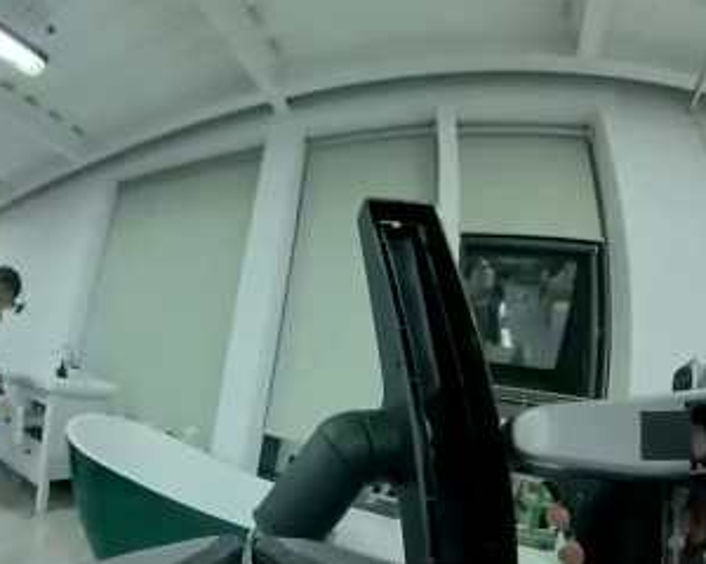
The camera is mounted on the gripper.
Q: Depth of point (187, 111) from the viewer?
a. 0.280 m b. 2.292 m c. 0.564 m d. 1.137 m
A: b
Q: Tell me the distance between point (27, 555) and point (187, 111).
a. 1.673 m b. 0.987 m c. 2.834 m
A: c
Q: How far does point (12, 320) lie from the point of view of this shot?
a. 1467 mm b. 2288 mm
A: b
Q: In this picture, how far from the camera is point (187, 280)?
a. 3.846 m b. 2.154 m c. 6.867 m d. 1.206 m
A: b
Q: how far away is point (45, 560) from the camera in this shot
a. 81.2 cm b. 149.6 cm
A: a
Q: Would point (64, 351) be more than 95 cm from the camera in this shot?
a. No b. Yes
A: b
